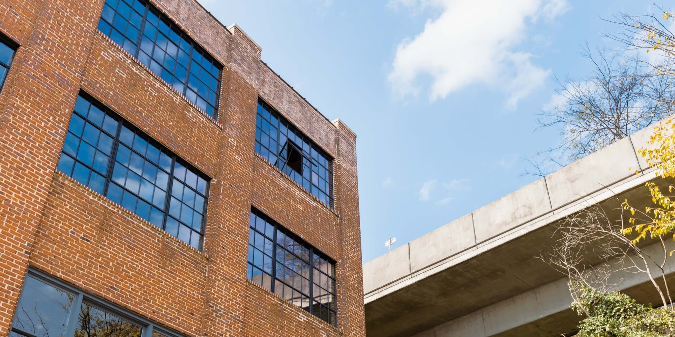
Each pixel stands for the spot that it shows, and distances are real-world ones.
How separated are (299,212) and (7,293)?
8.60m

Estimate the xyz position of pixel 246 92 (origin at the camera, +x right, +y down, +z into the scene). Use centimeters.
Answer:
(-244, -205, 1653)

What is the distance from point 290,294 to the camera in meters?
15.2

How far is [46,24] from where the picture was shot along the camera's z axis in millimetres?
11477

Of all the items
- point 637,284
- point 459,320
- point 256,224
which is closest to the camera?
point 256,224

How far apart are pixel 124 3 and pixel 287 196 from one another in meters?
6.27

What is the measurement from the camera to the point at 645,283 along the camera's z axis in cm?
1844

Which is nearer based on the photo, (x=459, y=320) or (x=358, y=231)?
(x=358, y=231)

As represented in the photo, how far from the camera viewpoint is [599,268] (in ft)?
63.7

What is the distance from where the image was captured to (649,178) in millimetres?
16016

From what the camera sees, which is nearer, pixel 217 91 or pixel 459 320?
pixel 217 91

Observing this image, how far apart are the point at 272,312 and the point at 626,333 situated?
303 inches

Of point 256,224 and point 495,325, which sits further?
point 495,325

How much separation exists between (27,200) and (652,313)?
40.5 ft

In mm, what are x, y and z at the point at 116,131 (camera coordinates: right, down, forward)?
(-4476, -741, 12422)

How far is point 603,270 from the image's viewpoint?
19094 mm

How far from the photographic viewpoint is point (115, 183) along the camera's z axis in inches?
467

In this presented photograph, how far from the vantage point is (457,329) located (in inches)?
896

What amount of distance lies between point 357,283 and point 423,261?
144 inches

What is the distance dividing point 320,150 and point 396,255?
198 inches

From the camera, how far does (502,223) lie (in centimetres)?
1895

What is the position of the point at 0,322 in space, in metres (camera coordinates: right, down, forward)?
(-4.81, 2.20, 8.78)

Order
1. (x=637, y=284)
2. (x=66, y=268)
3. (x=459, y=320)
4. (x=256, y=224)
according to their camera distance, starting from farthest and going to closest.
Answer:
1. (x=459, y=320)
2. (x=637, y=284)
3. (x=256, y=224)
4. (x=66, y=268)
